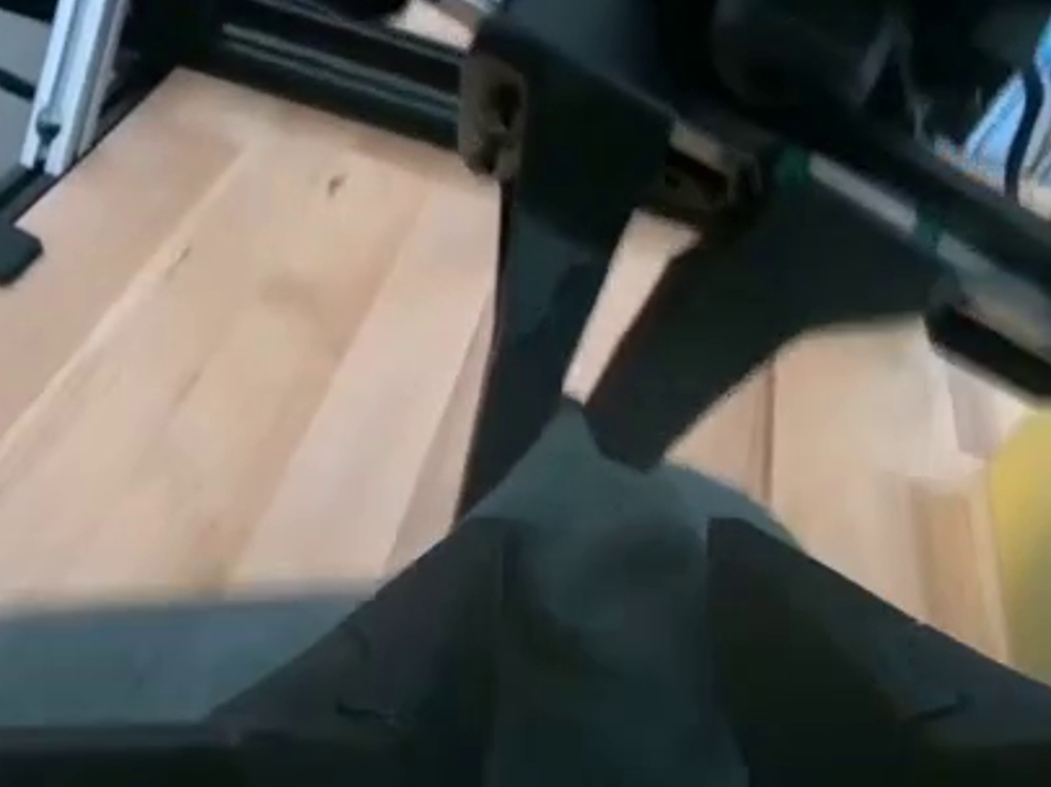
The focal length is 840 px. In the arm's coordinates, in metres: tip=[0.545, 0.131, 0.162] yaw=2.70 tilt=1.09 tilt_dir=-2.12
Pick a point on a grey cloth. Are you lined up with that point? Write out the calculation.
Grey cloth: pixel (594, 573)
Going straight down, the gripper lands at: (597, 586)
Gap right in the image: about -0.001 m
Gap up in the image: about 0.002 m
Image right, in the arm's axes = (cos(yaw), sin(yaw)) = (cos(2.70), sin(2.70)) = (-0.904, 0.427)
Image up, in the arm's axes = (-sin(yaw), cos(yaw)) = (-0.427, -0.904)
Move = gap right * image right + gap up * image up = -0.001 * (-0.904, 0.427) + 0.002 * (-0.427, -0.904) = (0.000, -0.002) m
Target = tip + move = (0.545, 0.131) + (0.000, -0.002) = (0.545, 0.129) m
Distance to move = sqrt(0.000^2 + (-0.002)^2) = 0.002 m
Lined up (within 0.02 m)? 0.002 < 0.02, so yes
